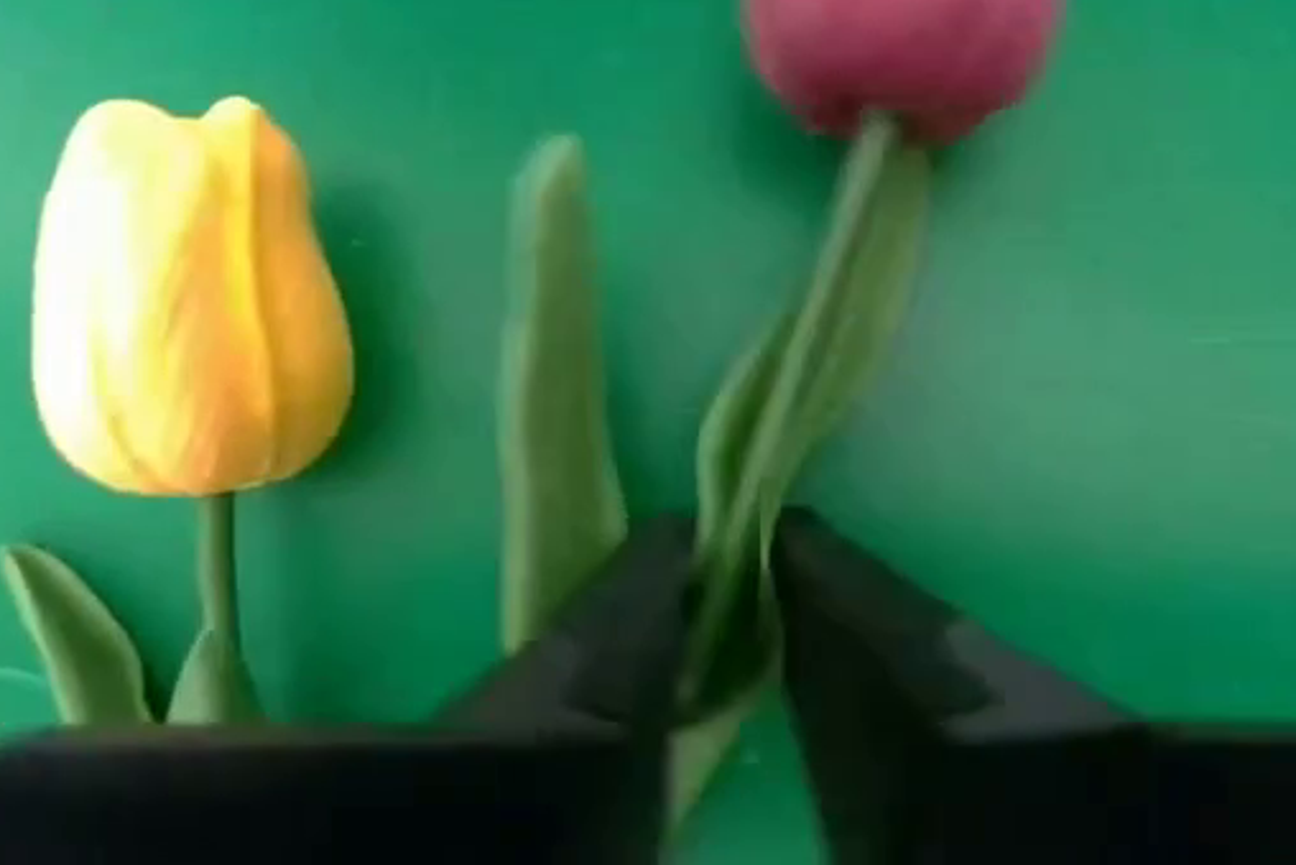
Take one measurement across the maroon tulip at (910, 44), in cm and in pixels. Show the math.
Actual size ≈ 3.1 cm
Opposite edges: (748, 44), (1049, 44)
Size in the image = 1049 − 748 = 301 px
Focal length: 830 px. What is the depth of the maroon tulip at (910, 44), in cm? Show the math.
Distance = focal length × actual size ÷ size in the image = 830 × 3.1 ÷ 301 = 8.5 cm
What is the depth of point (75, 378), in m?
0.092
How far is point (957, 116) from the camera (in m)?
0.089
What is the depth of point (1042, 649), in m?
0.100
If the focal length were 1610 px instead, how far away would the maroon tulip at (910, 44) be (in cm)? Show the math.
Distance = focal length × actual size ÷ size in the image = 1610 × 3.1 ÷ 301 = 16.6 cm
